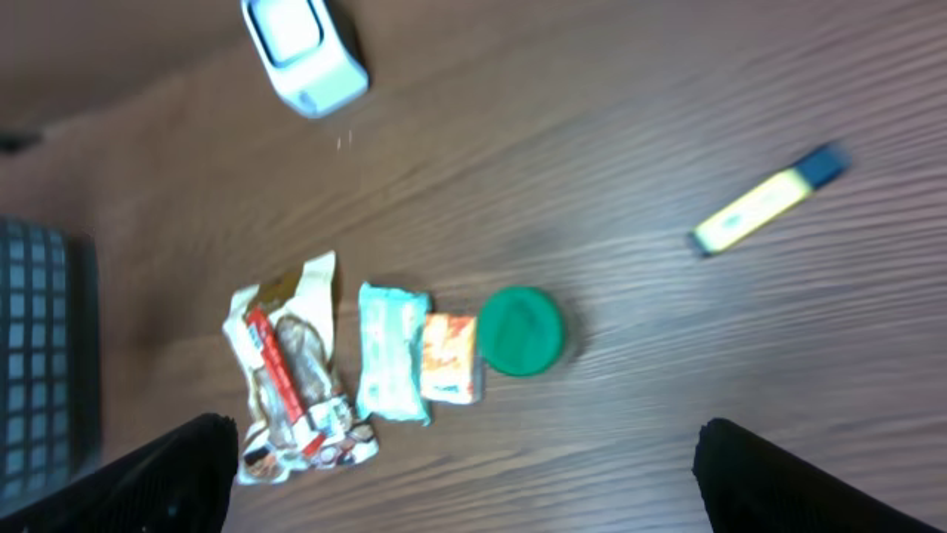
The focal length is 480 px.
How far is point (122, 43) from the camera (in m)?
0.641
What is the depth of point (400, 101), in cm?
50.8
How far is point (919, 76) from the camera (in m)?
0.337
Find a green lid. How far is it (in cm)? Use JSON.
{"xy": [521, 324], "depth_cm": 34.5}
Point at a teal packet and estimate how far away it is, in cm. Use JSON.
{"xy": [392, 308], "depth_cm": 44.6}
